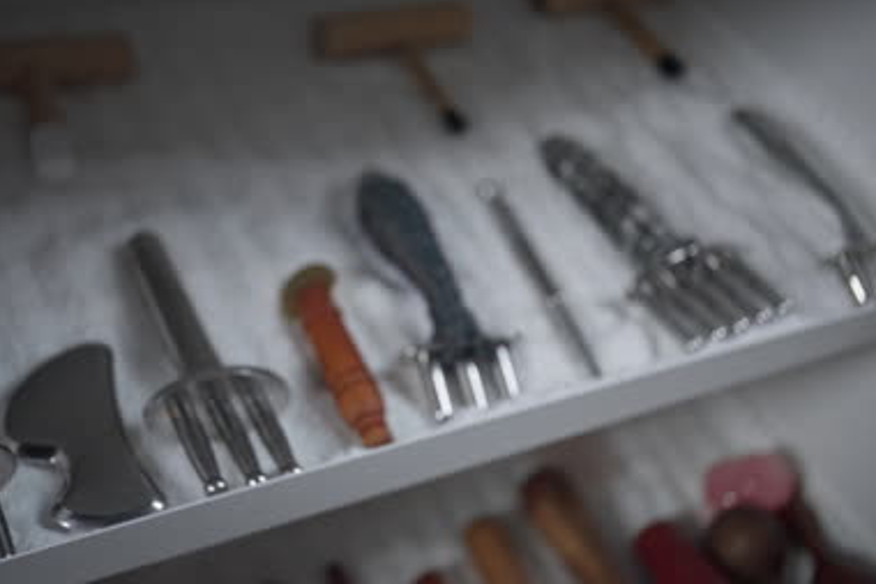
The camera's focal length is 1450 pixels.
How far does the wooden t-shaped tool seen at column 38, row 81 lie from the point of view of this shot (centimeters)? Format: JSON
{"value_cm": 88.0}

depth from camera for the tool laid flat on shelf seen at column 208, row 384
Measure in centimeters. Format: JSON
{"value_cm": 73.8}

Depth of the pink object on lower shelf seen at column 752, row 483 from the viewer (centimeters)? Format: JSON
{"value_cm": 88.7}

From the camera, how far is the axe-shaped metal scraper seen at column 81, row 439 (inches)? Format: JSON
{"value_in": 28.6}

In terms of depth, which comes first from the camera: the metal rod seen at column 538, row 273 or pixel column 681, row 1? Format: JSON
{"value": "metal rod seen at column 538, row 273"}

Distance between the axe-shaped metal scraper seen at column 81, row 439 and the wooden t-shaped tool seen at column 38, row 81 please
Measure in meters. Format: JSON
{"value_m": 0.260}

